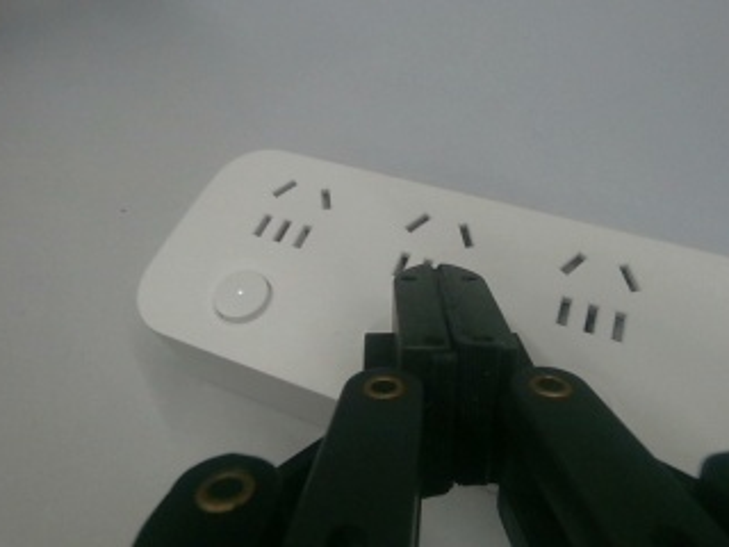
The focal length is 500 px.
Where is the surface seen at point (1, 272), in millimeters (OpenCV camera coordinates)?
(-135, 0, 186)

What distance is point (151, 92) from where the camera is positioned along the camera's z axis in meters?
0.23

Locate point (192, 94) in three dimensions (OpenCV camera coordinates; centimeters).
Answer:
(-7.9, -8.3, 23.1)

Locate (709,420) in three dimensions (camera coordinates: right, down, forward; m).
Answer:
(0.076, 0.032, 0.105)

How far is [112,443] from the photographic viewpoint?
0.486ft

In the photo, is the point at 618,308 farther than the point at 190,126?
No

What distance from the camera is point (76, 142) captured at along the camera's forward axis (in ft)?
0.72

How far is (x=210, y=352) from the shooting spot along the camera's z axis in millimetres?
126

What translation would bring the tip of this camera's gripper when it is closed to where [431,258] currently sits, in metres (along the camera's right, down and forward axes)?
(0.006, -0.013, 0.023)

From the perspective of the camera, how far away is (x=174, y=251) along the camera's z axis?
0.14 meters

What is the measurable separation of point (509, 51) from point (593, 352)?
0.17 meters

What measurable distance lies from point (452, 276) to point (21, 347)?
151mm

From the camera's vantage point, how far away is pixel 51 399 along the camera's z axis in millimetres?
157

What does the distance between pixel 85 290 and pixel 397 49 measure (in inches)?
6.76

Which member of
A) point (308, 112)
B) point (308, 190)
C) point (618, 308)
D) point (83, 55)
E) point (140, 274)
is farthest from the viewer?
point (83, 55)

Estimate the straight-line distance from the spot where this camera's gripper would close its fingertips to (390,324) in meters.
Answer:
0.01

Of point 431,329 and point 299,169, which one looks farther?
point 299,169

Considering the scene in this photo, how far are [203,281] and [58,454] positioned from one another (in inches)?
2.75

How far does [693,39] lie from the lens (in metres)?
0.22

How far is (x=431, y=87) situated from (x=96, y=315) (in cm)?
16.3

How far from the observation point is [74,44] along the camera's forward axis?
26.1 centimetres

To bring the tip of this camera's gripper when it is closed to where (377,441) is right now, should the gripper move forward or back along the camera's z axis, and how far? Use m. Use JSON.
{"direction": "back", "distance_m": 0.050}

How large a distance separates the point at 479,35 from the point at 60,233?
20.4 centimetres

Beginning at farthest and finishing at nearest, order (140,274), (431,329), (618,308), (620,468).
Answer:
(140,274) > (618,308) > (431,329) > (620,468)

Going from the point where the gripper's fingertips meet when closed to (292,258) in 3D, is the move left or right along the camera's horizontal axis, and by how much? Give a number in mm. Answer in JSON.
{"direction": "left", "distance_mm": 32}

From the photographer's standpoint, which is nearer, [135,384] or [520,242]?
[520,242]

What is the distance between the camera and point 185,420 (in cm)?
15.0
